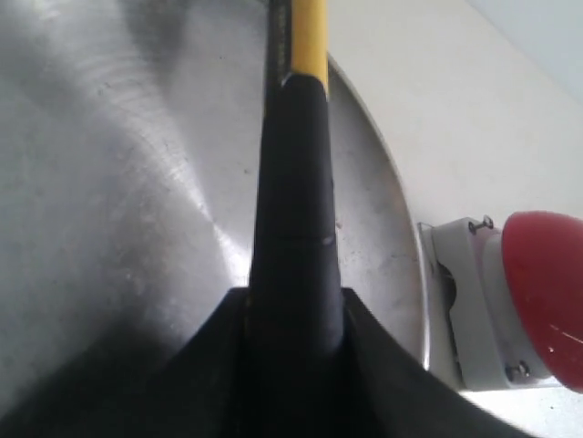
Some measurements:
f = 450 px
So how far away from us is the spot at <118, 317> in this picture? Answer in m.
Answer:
0.12 metres
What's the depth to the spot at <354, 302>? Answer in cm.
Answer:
10 centimetres
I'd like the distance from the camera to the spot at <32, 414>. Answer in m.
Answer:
0.10 metres
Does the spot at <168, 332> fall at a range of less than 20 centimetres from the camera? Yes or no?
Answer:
yes
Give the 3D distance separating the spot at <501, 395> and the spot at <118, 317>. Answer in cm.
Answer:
22 centimetres
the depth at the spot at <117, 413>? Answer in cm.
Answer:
6 centimetres
